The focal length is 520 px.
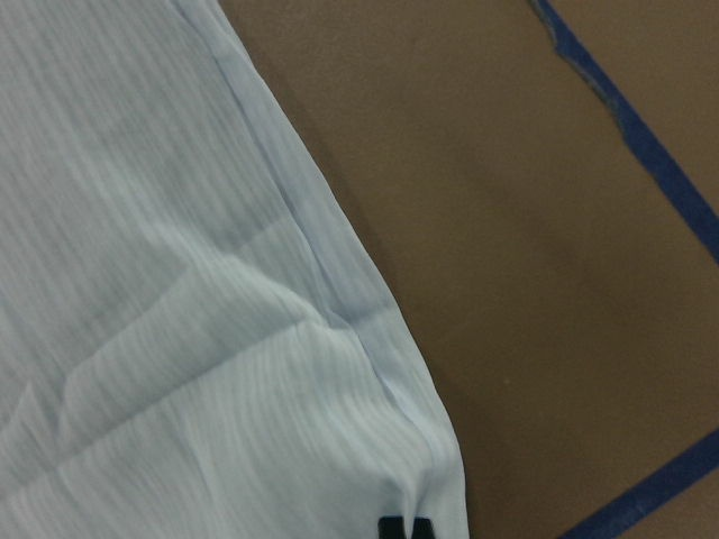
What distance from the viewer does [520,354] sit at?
181mm

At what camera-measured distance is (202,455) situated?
0.176m

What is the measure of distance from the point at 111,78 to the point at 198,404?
12.8cm

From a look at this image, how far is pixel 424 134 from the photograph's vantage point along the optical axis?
190mm

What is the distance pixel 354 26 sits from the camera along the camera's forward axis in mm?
196

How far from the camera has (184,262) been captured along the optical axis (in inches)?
7.31

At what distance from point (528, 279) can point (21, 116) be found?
7.90 inches

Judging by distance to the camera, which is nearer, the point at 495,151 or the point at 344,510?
the point at 344,510

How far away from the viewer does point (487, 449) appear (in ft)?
0.585

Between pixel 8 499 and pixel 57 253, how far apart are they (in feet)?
0.297

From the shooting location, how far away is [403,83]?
0.192 meters

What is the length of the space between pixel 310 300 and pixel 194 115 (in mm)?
83

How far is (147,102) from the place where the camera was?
19.7 cm

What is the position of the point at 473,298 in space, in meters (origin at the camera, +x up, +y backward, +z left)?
(-0.011, -0.184, -0.040)

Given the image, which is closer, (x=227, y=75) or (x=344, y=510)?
(x=344, y=510)

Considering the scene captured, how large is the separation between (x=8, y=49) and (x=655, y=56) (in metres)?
0.245

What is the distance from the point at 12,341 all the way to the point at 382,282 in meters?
0.138

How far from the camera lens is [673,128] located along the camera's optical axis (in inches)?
7.24

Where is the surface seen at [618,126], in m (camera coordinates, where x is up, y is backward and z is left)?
(0.051, -0.185, -0.092)

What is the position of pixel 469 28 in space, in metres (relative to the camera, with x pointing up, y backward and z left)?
(0.089, -0.192, -0.040)
